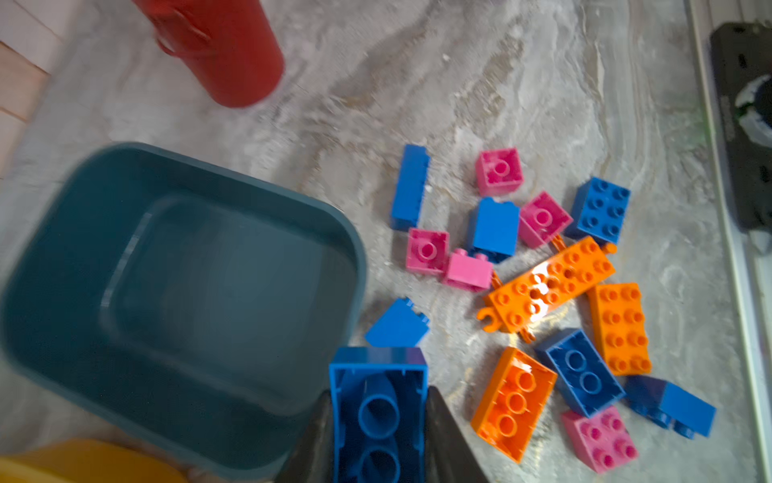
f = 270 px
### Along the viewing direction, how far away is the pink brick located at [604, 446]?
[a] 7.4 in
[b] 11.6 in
[a]

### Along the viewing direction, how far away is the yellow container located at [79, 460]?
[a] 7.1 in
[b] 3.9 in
[a]

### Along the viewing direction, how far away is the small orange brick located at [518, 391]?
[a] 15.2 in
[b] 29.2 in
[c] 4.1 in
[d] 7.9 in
[d]

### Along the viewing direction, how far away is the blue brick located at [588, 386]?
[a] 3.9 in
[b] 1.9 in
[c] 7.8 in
[c]

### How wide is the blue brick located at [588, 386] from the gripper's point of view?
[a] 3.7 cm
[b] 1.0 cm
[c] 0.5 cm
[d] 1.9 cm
[a]

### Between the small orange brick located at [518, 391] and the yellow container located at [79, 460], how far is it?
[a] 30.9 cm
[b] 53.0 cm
[a]

